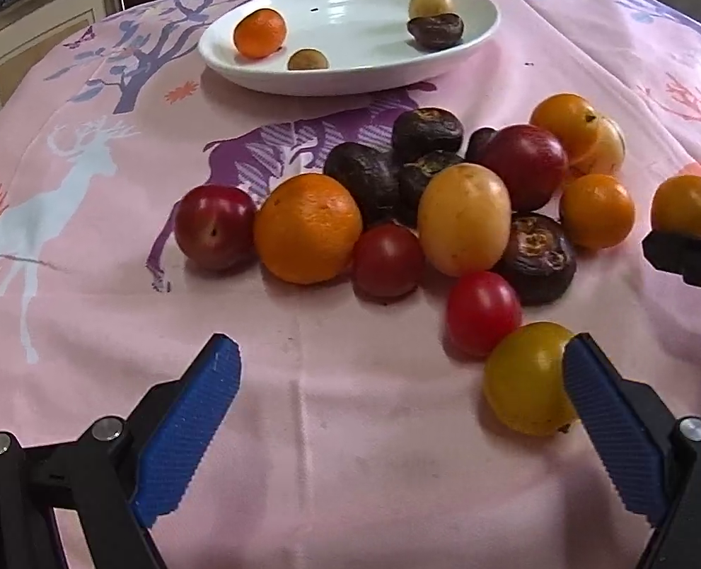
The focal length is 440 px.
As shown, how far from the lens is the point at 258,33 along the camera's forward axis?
30.1 centimetres

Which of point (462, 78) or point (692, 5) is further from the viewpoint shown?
point (692, 5)

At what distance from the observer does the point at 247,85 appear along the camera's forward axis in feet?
0.881

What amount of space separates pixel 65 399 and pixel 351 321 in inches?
5.45

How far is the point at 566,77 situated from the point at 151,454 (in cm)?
34.4

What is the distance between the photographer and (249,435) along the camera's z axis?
0.152m

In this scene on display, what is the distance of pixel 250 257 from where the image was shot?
0.204m

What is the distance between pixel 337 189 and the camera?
6.94 inches

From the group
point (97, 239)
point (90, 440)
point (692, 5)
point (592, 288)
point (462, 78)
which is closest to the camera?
point (90, 440)

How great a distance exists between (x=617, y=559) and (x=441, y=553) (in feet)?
0.194

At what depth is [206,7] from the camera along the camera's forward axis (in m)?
0.483

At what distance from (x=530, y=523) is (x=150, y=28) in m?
0.620

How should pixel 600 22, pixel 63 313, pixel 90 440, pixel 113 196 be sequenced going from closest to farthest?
pixel 90 440 → pixel 63 313 → pixel 113 196 → pixel 600 22

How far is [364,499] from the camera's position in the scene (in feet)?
0.439

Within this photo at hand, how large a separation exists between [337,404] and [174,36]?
18.20 inches

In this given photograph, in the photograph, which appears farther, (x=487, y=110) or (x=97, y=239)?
(x=487, y=110)

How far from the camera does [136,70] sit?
0.378m

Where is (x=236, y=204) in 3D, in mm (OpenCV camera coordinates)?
(-51, -34, 185)

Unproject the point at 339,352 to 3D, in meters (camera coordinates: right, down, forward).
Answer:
(-0.005, 0.027, 0.169)

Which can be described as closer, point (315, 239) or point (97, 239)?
point (315, 239)

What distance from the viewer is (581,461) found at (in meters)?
0.126

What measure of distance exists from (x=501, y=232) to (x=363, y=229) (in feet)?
0.213

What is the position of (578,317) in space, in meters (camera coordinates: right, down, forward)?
(0.092, 0.016, 0.161)
